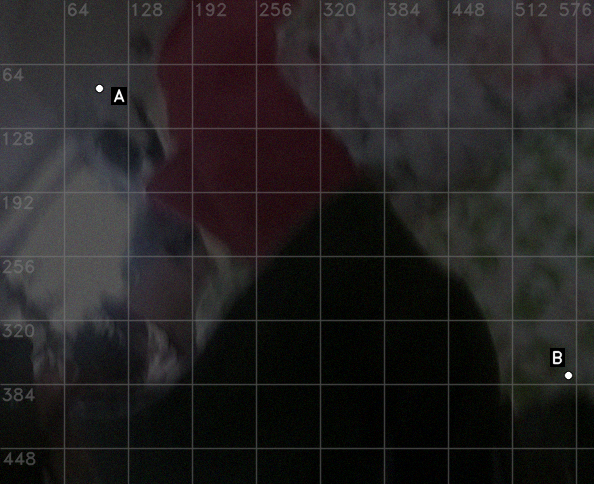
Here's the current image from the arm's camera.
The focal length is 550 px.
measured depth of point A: 2985 millimetres
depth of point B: 271 millimetres
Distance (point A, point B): 3175 millimetres
